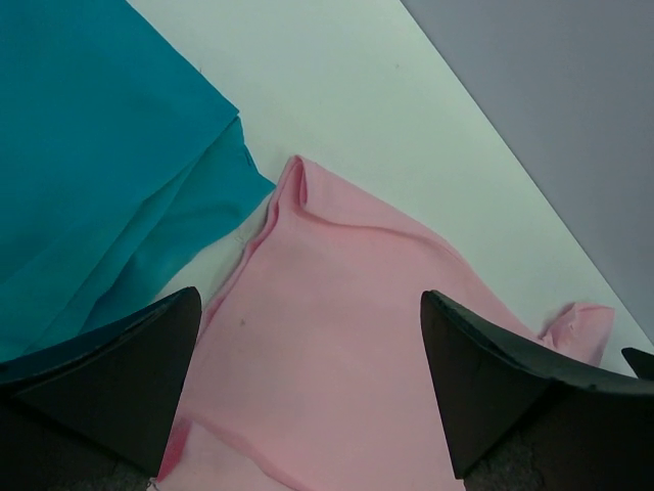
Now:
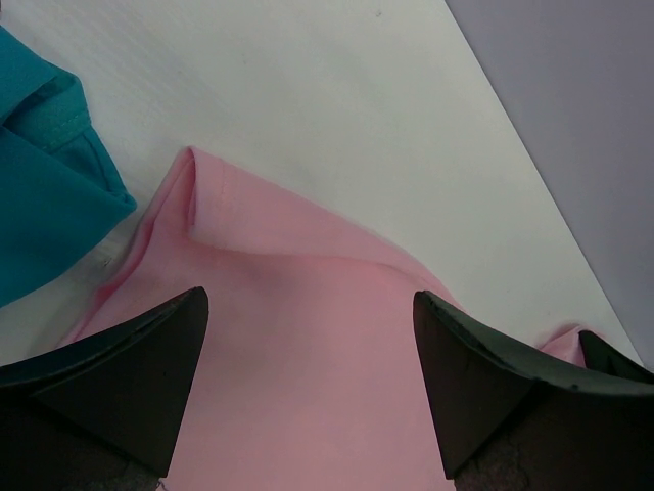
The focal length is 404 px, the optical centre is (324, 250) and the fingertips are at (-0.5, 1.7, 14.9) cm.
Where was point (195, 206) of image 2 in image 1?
[306, 191]
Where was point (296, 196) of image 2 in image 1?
[360, 188]
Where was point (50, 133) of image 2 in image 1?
[230, 146]
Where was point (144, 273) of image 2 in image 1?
[275, 235]
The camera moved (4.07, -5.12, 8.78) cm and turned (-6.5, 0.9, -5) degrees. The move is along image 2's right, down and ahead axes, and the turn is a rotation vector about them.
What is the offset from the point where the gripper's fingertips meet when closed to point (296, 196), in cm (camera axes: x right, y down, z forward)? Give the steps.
Same point in image 1: (360, 188)
Lens distortion: small
Corrected for the turn = (360, 188) rotated by (6.5, -0.9, 5) degrees = (362, 143)
Parallax in x = 362 - 296 = 66 px
Pixels from centre = 362 - 324 = 38 px
Depth = (focal length * move right - pixels from centre * move ahead) / parallax = (404 * 4.07 - 38 * 8.78) / 66 = (1644.28 - 333.64) / 66 = 1310.64 / 66 = 19.9 cm
Right of the camera = (x - centre x) * depth / focal length = (296 - 324) * 19.9 / 404 = -1.4 cm
Down from the camera = (y - centre y) * depth / focal length = (196 - 250) * 19.9 / 404 = -2.7 cm
From the fingertips = (right, down, depth) - fingertips = (-1.4, -2.7, 19.9) - (-0.5, 1.7, 14.9) = (-0.9, -4.4, 5.0) cm
Between the fingers? no
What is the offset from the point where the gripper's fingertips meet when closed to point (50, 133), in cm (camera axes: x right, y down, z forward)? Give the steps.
Same point in image 1: (230, 146)
Lens distortion: small
Corrected for the turn = (230, 146) rotated by (6.5, -0.9, 5) degrees = (231, 86)
Parallax in x = 231 - 50 = 181 px
Pixels from centre = 231 - 324 = -93 px
Depth = (focal length * move right - pixels from centre * move ahead) / parallax = (404 * 4.07 - (-93) * 8.78) / 181 = (1644.28 - (-816.54)) / 181 = 2460.82 / 181 = 13.6 cm
Right of the camera ≈ -9.4 cm
Down from the camera ≈ -4.0 cm
From the fingertips = (right, down, depth) - fingertips = (-9.4, -4.0, 13.6) - (-0.5, 1.7, 14.9) = (-8.9, -5.7, -1.3) cm
Between the fingers? no
